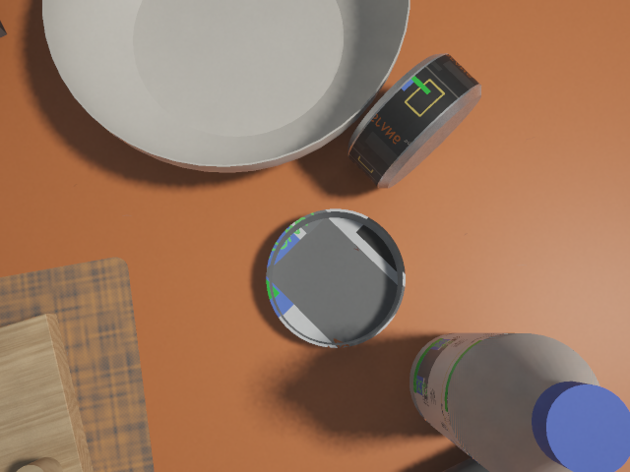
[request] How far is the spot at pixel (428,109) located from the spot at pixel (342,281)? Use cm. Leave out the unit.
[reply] 12.6
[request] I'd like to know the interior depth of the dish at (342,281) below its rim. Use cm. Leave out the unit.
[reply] 1.6
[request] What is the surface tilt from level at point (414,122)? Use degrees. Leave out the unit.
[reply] 21
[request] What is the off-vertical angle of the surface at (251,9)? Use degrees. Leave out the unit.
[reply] 90
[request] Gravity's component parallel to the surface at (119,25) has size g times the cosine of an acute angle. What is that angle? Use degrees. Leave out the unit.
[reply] 59
